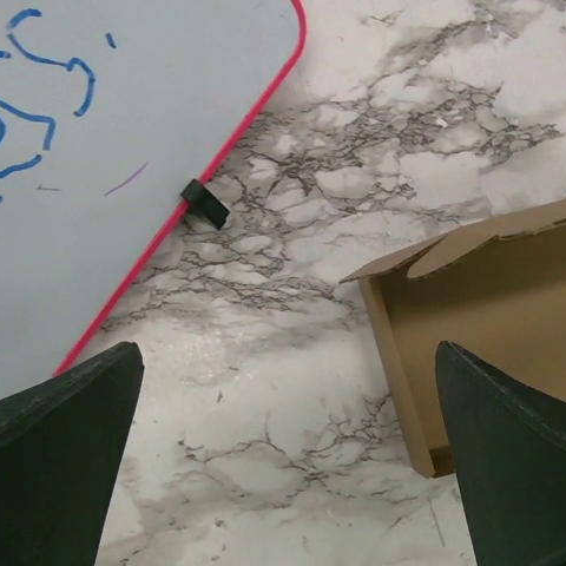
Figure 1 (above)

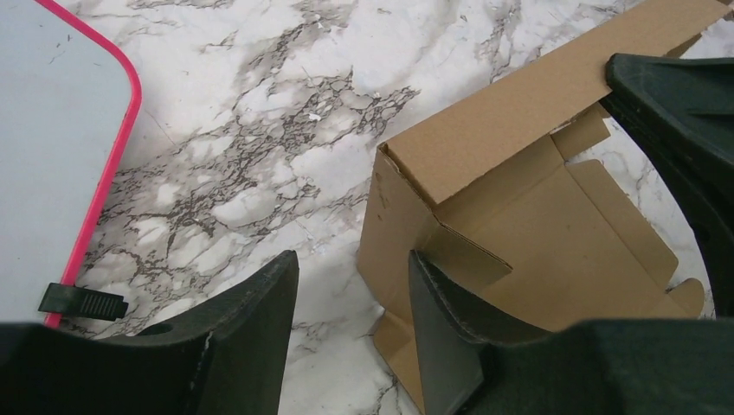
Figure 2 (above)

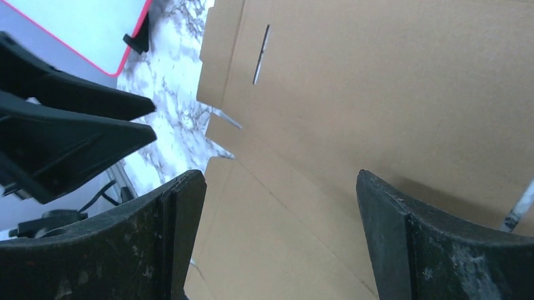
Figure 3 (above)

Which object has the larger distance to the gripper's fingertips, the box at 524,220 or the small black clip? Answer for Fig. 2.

box

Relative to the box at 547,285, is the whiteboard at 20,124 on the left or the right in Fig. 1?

left

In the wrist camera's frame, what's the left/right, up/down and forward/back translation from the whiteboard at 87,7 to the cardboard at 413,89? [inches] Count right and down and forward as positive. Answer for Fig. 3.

+13.7, +6.2, -10.1

